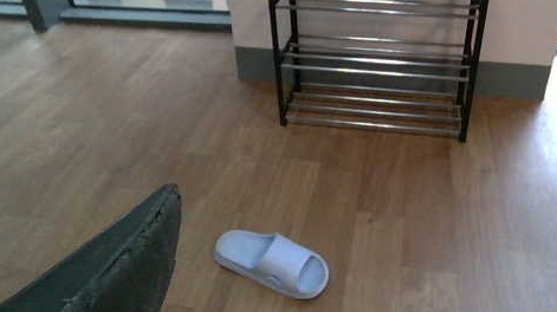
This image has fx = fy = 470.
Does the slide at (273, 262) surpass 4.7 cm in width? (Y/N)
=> Y
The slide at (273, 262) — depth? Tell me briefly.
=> In this image, the depth of the slide at (273, 262) is roughly 0.774 m.
